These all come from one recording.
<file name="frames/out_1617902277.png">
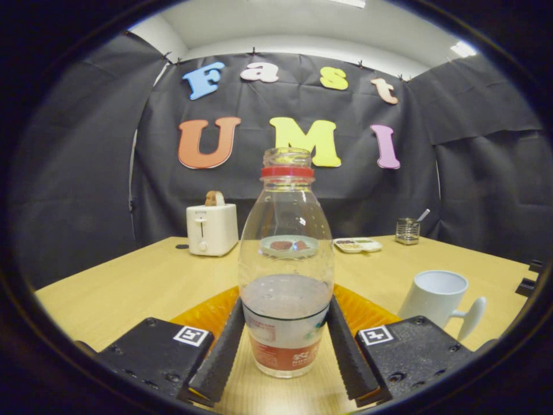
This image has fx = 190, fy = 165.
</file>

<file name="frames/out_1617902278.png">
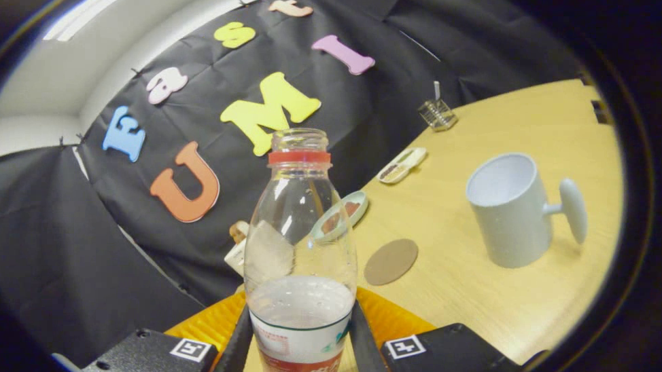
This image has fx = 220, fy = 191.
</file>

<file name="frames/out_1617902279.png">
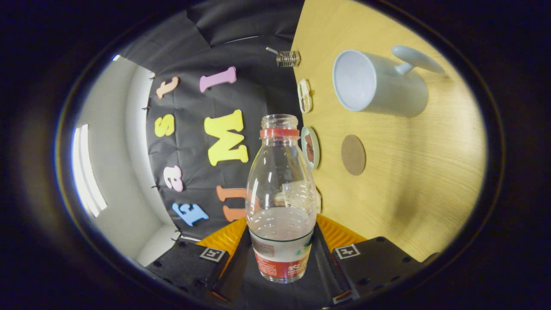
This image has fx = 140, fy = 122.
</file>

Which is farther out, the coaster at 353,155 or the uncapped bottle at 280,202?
coaster

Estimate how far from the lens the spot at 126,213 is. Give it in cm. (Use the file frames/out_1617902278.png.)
69.7

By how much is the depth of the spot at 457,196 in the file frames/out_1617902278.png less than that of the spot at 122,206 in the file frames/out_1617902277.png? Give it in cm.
34.3

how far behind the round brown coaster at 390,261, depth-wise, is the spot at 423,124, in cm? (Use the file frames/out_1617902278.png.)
59.0

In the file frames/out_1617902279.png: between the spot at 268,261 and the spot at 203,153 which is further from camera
spot at 203,153

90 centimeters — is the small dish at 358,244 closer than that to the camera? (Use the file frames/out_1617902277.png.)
yep

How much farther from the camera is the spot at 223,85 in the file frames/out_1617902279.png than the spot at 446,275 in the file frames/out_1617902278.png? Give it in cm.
54.9

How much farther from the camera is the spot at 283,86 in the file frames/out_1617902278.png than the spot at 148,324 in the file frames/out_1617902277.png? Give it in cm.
78.1

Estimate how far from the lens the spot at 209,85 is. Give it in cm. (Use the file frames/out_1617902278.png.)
80.9

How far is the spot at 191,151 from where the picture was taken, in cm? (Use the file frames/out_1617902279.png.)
87.6

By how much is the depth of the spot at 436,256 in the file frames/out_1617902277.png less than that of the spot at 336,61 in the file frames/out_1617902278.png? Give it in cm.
44.7

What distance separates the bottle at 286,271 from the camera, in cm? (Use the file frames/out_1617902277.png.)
9.3

